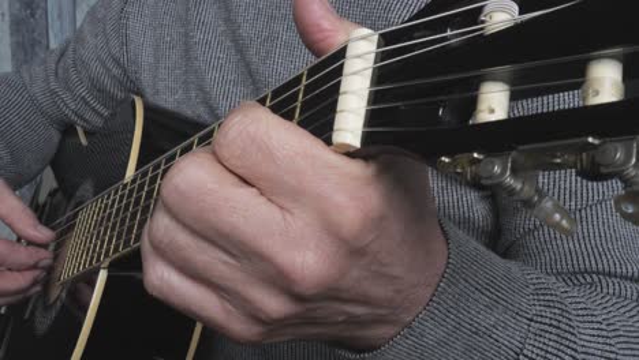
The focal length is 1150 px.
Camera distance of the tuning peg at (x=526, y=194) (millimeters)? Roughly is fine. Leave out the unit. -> 416
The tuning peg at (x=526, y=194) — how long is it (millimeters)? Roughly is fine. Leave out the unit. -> 42
